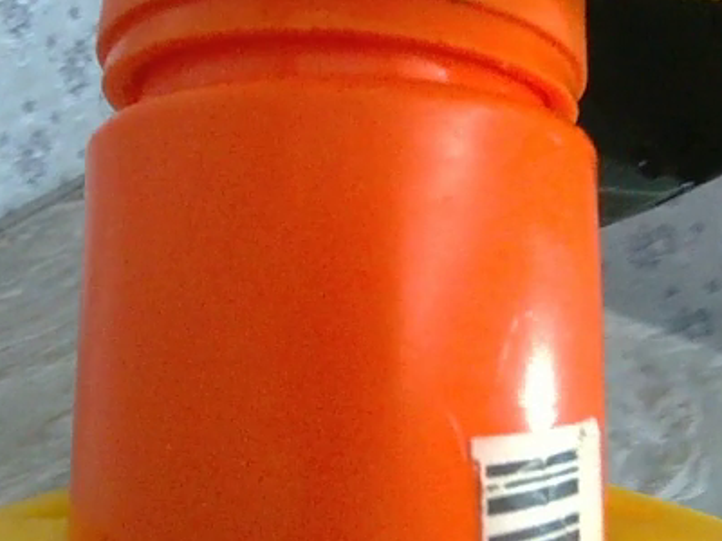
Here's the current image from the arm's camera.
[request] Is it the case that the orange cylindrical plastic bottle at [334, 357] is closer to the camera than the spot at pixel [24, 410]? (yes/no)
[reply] yes
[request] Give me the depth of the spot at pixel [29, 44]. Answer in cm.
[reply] 53.6
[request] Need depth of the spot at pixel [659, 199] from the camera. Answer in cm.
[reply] 12.0
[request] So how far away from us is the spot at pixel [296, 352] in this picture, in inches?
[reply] 2.0
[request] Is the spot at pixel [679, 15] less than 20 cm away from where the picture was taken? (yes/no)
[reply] yes
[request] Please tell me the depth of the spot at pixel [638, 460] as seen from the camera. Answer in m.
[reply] 0.462
